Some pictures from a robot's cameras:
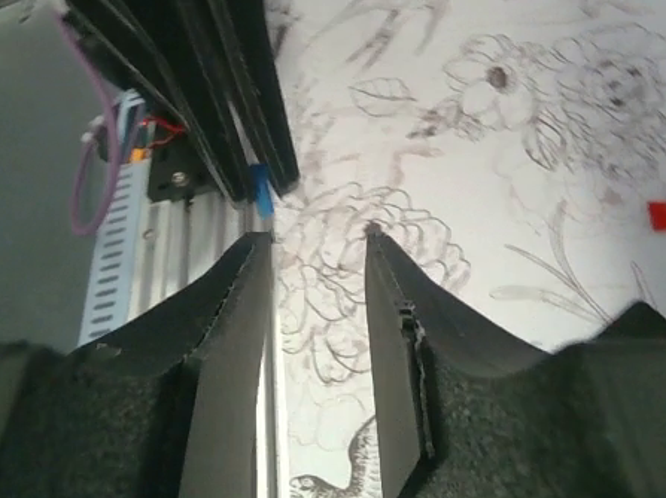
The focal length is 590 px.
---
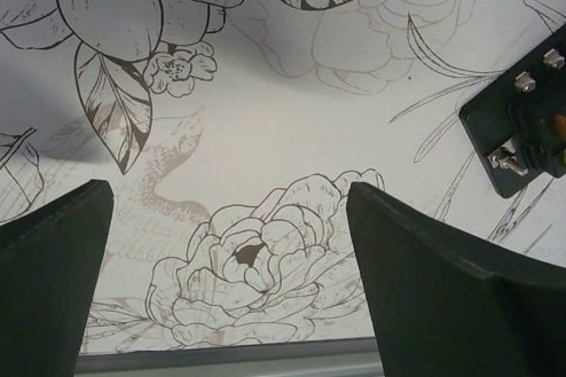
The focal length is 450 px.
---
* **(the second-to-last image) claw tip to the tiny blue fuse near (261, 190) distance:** 2.1 cm
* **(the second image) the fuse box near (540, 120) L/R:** right
